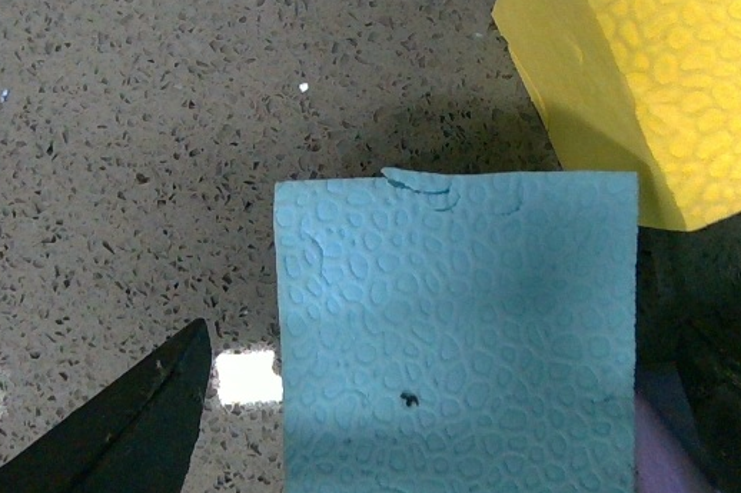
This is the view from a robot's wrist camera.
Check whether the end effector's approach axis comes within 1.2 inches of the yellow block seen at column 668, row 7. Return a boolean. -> false
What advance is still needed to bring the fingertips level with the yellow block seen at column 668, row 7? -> ~0.4 inches
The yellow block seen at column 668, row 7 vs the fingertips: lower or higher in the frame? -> higher
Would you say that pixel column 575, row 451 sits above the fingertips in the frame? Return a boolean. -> false
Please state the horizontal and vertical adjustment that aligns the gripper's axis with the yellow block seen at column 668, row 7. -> 1.3 inches to the right / 2.1 inches up
